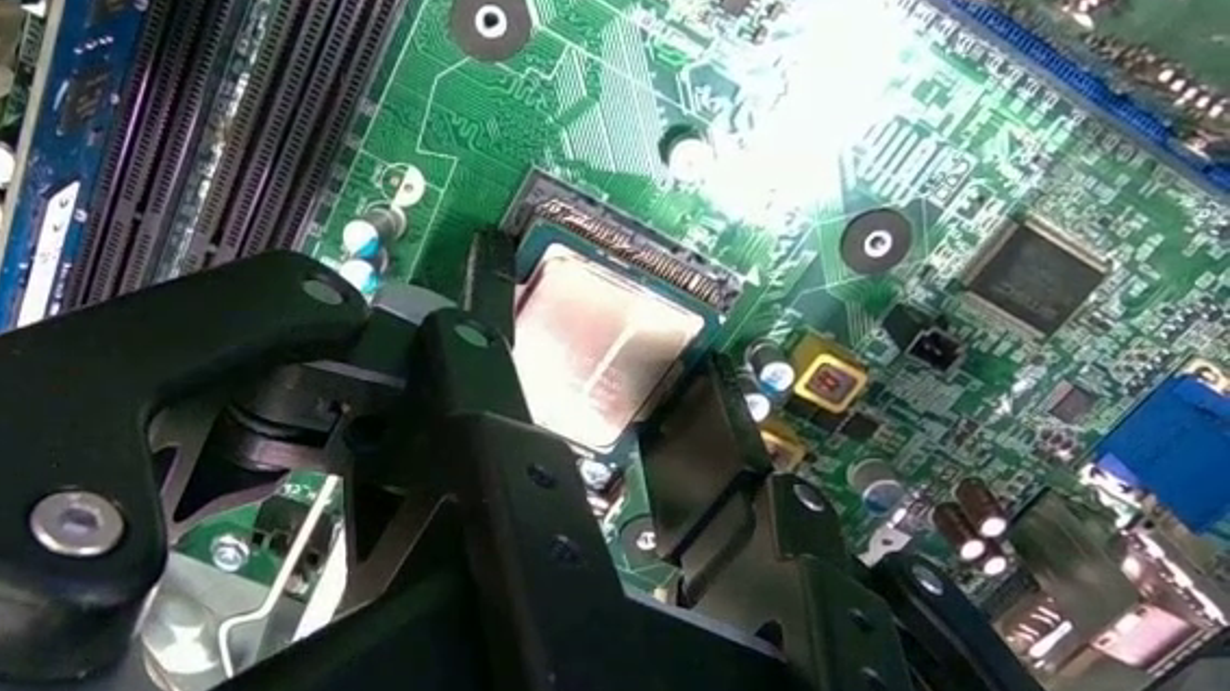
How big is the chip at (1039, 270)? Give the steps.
Actual size: about 1.5 cm
Edges: (1009, 318), (1060, 239)
Apparent size = sqrt((1060 - 1009)^2 + (318 - 239)^2) = 94 px
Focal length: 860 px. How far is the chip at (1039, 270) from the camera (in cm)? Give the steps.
Depth = focal length * actual size / apparent size = 860 * 1.5 / 94 = 13.7 cm
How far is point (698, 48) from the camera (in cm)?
13.2
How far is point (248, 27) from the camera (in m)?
0.127
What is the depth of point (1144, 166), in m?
0.142
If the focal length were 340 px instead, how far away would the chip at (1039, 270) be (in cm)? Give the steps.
Depth = focal length * actual size / apparent size = 340 * 1.5 / 94 = 5.4 cm
